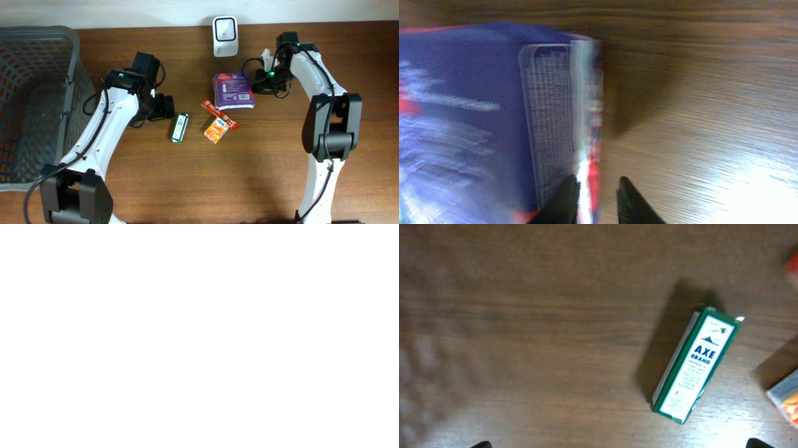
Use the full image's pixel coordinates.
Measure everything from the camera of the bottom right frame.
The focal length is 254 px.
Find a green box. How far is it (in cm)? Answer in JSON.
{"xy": [695, 364], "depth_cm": 19.5}
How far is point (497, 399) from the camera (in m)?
0.22
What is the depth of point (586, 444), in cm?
24.2
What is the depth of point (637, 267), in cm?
19.4
